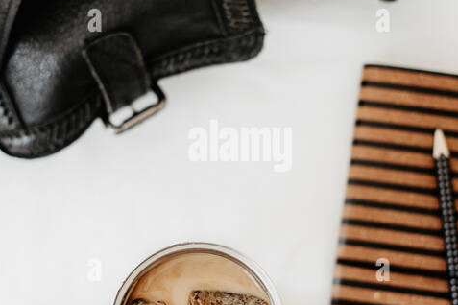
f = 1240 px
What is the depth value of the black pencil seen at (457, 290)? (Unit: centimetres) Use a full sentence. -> The camera is separated from the black pencil seen at (457, 290) by 65.5 cm.
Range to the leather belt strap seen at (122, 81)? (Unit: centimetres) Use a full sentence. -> The range from the camera to the leather belt strap seen at (122, 81) is 61.2 cm.
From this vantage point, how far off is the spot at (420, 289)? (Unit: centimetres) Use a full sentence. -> From the viewpoint of this photo, the spot at (420, 289) is 66.2 cm away.
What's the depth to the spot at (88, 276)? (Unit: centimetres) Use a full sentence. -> The camera sees the spot at (88, 276) at a depth of 66.3 cm.
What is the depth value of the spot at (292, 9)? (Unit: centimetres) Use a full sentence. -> The z-distance from the camera to the spot at (292, 9) is 67.4 cm.
